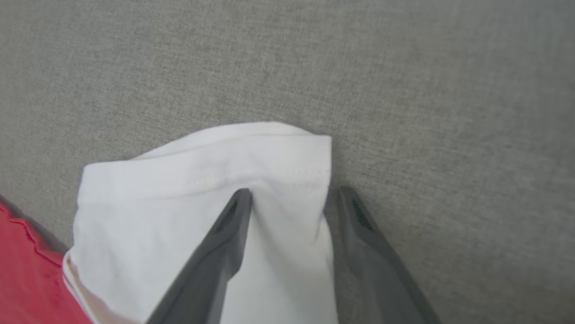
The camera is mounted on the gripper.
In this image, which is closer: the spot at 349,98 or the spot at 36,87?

spot at 349,98

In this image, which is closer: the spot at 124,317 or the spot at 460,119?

spot at 460,119

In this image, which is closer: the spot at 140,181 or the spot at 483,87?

spot at 483,87

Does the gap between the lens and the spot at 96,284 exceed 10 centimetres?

yep

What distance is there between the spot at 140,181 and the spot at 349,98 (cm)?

10.3

